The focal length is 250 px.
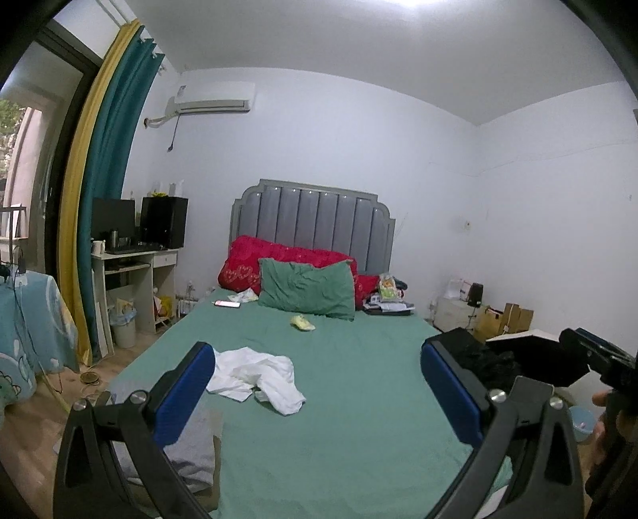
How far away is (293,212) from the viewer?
2178 mm

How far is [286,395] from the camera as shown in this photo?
0.663 meters

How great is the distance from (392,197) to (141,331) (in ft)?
8.815

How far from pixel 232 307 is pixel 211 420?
105.5 cm

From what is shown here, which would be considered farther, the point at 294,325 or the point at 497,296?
the point at 497,296

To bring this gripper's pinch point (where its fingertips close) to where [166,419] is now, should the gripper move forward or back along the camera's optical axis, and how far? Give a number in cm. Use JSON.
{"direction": "back", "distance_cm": 6.0}

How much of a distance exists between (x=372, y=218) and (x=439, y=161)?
112.7 cm

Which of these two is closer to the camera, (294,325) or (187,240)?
(294,325)

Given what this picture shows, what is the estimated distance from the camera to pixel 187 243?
214.6cm

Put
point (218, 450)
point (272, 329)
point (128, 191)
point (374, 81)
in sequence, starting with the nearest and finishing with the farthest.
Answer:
point (218, 450)
point (272, 329)
point (128, 191)
point (374, 81)

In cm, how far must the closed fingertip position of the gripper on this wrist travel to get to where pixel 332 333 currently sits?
117.9

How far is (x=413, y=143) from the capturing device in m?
2.256

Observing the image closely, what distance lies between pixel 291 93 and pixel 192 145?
114.9cm

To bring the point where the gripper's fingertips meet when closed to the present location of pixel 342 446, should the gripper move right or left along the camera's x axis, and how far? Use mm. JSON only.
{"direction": "right", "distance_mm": 64}

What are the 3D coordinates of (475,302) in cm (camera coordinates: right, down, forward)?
(172.3, 31.6, 226.1)

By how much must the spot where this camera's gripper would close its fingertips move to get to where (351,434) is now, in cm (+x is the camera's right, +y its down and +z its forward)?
(9.1, 40.3, 42.9)

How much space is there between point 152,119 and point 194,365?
2844 mm

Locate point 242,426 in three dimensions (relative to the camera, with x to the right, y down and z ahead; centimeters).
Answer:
(-19.8, 40.4, 53.1)

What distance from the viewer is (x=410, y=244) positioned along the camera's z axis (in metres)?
2.425

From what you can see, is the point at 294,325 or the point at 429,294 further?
the point at 429,294

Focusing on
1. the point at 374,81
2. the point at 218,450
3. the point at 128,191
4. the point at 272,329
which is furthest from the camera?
the point at 374,81

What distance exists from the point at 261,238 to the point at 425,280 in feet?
5.846

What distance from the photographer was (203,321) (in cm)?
116.3

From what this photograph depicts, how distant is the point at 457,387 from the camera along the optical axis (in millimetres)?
82

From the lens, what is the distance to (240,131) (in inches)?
80.68

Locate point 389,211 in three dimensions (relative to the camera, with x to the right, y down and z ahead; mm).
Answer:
(724, -614, 2341)

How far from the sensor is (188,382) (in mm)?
91
